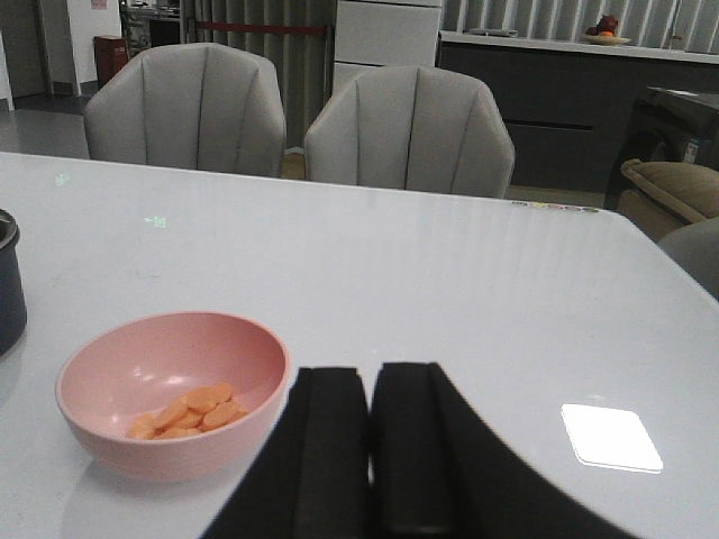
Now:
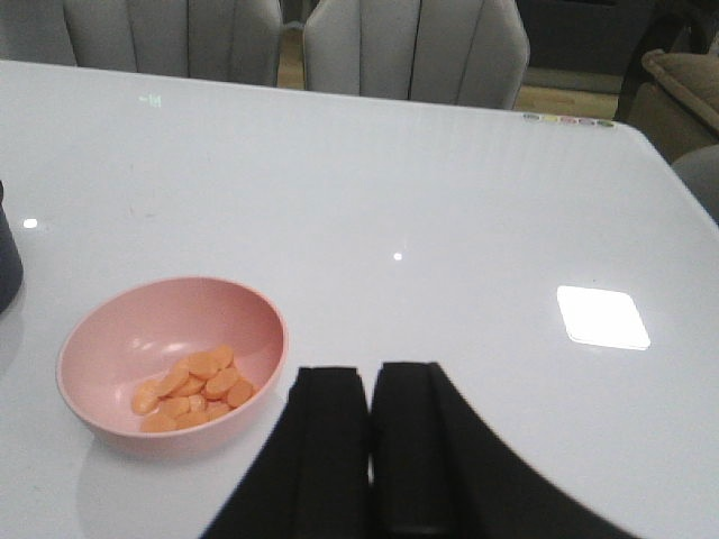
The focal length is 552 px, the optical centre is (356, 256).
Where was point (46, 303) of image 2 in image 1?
[46, 349]
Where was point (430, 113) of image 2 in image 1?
[425, 200]
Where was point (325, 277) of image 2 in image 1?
[325, 330]
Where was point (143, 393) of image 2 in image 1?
[139, 425]
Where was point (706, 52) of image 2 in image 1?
[680, 161]
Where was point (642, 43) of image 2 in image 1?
[619, 156]
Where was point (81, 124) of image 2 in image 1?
[94, 203]
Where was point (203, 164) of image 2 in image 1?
[209, 236]
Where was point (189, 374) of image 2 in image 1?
[187, 408]
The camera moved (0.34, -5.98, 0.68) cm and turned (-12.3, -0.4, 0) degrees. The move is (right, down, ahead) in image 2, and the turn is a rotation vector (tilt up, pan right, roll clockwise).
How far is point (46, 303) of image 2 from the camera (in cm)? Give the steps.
Match in image 1: (46, 349)
Lens distortion: small
Corrected for the turn = (46, 349) rotated by (12.3, 0.4, 0) degrees = (55, 229)
Parallax in y = 229 - 303 = -74 px
Pixels from centre = 229 - 256 = -27 px
Depth = (focal length * move down - pixels from centre * move ahead) / parallax = (552 * (-5.98) - (-27) * 0.68) / (-74) = (-3300.96 - (-18.36)) / (-74) = -3282.6 / (-74) = 44.4 cm
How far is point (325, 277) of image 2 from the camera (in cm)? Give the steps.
Match in image 1: (325, 330)
Lens distortion: small
Corrected for the turn = (325, 330) rotated by (12.3, 0.4, 0) degrees = (329, 211)
Parallax in y = 211 - 277 = -66 px
Pixels from centre = 211 - 256 = -45 px
Depth = (focal length * move down - pixels from centre * move ahead) / parallax = (552 * (-5.98) - (-45) * 0.68) / (-66) = (-3300.96 - (-30.6)) / (-66) = -3270.36 / (-66) = 49.6 cm
